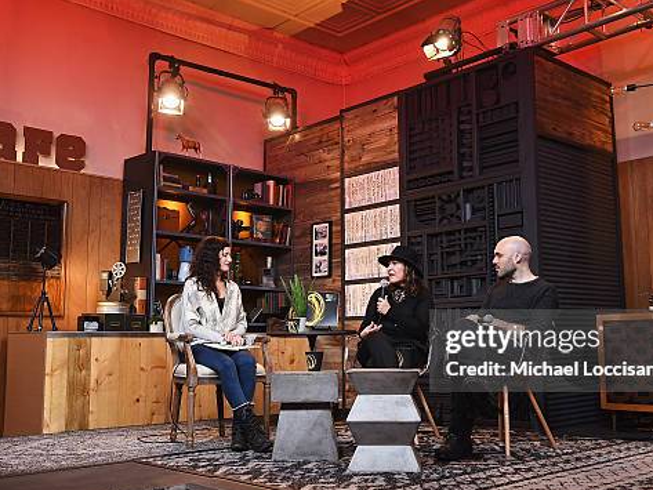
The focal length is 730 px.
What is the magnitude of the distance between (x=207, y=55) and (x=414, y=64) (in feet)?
7.82

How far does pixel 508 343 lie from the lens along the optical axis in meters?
4.22

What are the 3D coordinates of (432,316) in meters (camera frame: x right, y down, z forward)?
(0.68, 0.46, 4.62)

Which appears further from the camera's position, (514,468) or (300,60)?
(300,60)

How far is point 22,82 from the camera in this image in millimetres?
6735

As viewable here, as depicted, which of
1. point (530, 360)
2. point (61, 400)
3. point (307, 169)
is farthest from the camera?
point (307, 169)

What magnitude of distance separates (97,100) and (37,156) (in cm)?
87

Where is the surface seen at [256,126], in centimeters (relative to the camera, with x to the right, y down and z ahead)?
(-82, -138, 855)

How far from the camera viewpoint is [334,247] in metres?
7.59

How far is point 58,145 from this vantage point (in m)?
6.87

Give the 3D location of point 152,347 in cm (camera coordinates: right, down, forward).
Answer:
(-150, 88, 633)

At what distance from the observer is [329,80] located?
932 cm

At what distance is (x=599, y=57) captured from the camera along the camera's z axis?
265 inches

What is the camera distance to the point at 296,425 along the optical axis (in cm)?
402

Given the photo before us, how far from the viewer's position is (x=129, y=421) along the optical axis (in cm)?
610

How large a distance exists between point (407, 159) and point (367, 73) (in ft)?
8.89

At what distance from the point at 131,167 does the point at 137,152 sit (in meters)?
0.29

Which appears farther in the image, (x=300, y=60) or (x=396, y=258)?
(x=300, y=60)

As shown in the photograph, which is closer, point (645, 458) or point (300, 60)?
point (645, 458)

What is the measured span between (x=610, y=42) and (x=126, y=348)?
5.13 metres

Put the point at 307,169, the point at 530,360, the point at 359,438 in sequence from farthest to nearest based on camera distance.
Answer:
the point at 307,169 > the point at 530,360 > the point at 359,438

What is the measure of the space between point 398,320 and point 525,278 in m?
0.85

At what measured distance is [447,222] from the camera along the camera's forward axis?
20.9ft
